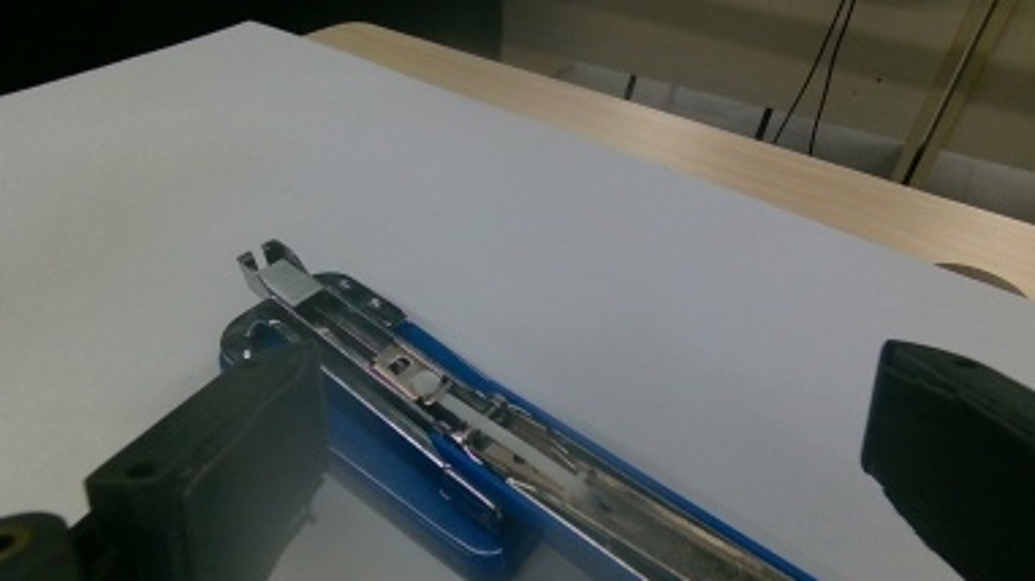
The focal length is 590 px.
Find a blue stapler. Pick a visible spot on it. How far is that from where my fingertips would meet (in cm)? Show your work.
Where the fingertips would meet: at (586, 359), depth ≈ 11.2 cm
Blue stapler: at (490, 481), depth ≈ 15.0 cm
Forward = object depth − fingertip depth = 15.0 − 11.2 = 3.8 cm
Right of the fingertips ≈ -2.1 cm
Down from the fingertips ≈ 3.3 cm
Total distance = √(forward² + right² + down²) = √(3.8² + (-2.1)² + 3.3²) = 5.5 cm
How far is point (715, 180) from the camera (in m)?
0.346
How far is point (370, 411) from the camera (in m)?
0.174
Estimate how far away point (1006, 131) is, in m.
1.099
